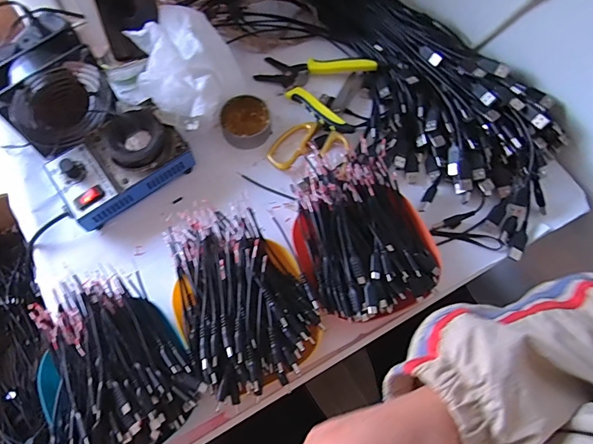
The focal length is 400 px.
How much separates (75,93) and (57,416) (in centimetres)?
34.1

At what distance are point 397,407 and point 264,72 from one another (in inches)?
17.20

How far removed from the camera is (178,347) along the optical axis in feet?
1.25

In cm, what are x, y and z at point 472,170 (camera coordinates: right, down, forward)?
(19.6, -5.9, 47.7)

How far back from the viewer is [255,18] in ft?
1.79

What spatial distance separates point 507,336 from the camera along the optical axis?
0.28 metres

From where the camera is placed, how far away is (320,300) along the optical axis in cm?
40.6

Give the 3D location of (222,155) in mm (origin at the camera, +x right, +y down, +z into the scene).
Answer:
(-95, -84, 501)

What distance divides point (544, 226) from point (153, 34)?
49.3cm

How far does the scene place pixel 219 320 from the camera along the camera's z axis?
37.4 centimetres

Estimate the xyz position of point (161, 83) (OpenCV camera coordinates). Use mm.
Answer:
(-169, -172, 485)

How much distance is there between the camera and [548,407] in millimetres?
269

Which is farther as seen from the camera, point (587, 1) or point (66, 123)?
point (66, 123)

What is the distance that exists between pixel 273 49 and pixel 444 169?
10.84 inches

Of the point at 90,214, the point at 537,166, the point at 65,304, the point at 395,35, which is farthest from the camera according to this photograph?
the point at 395,35

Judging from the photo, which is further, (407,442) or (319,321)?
(319,321)

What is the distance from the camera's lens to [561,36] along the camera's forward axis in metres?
0.46

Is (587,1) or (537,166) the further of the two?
(537,166)

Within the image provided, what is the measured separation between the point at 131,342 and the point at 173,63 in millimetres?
323

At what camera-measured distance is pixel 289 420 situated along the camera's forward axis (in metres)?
0.53

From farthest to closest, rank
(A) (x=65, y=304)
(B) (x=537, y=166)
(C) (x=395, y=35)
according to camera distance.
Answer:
(C) (x=395, y=35)
(B) (x=537, y=166)
(A) (x=65, y=304)

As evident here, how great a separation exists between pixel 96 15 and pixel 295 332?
1.476 ft

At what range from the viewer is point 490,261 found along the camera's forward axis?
46.8cm
